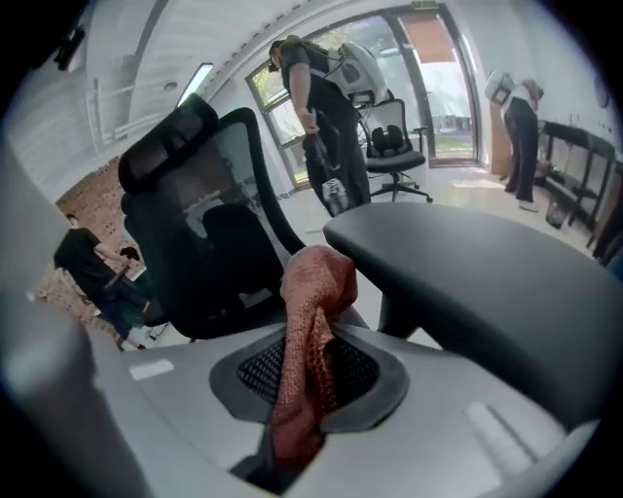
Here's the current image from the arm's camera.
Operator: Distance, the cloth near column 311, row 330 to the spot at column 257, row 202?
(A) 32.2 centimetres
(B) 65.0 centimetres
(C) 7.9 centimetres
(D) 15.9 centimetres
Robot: A
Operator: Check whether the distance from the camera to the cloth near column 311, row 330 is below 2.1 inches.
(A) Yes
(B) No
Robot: B
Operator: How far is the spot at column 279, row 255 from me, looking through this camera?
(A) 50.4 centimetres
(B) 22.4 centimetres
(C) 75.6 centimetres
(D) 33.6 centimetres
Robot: D
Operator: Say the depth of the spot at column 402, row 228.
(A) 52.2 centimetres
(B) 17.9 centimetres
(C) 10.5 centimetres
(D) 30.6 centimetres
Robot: C
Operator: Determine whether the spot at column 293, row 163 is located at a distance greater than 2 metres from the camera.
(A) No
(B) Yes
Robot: B
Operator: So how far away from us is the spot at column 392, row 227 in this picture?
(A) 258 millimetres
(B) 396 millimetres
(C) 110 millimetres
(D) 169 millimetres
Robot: C
